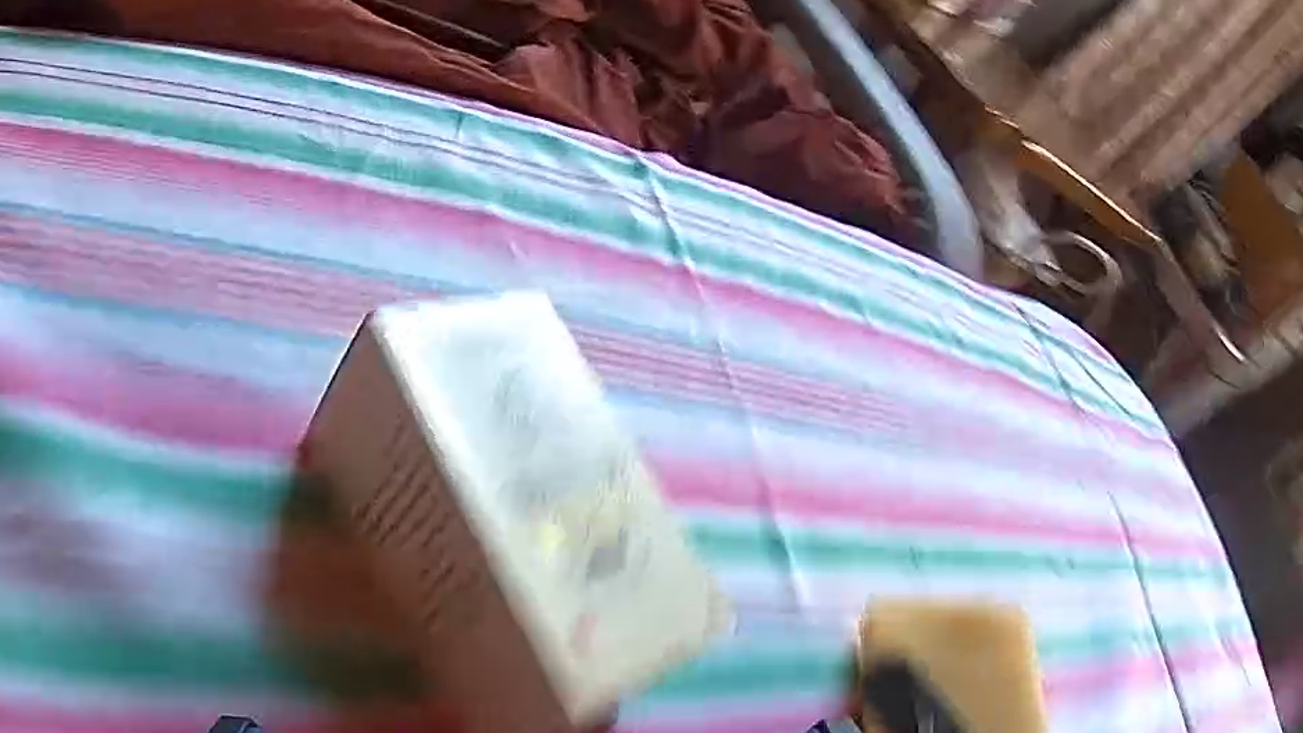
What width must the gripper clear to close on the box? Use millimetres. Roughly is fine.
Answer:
68 millimetres
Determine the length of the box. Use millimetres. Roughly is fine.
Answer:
98 millimetres
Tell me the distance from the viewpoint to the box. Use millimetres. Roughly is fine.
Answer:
173 millimetres
